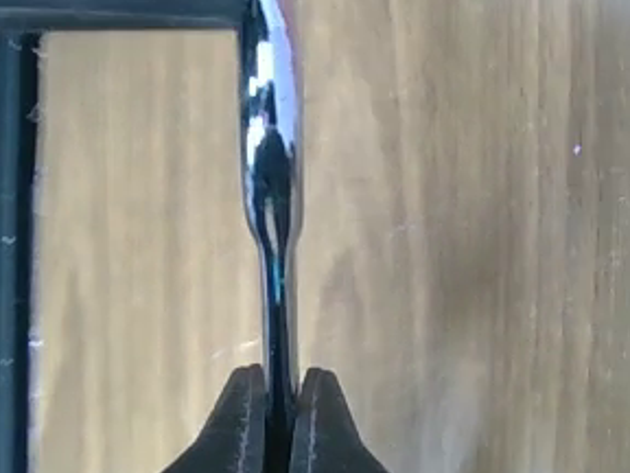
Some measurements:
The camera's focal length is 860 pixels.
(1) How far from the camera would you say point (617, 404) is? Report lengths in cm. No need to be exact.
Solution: 16cm, roughly.
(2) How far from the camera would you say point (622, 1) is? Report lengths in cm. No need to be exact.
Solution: 16cm, roughly.
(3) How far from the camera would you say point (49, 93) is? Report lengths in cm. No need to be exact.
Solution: 26cm, roughly.
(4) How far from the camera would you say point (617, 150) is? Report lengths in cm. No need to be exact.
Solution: 16cm, roughly.
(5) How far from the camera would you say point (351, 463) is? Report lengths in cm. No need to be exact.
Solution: 10cm, roughly.
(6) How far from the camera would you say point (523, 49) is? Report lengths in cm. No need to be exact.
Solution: 17cm, roughly.
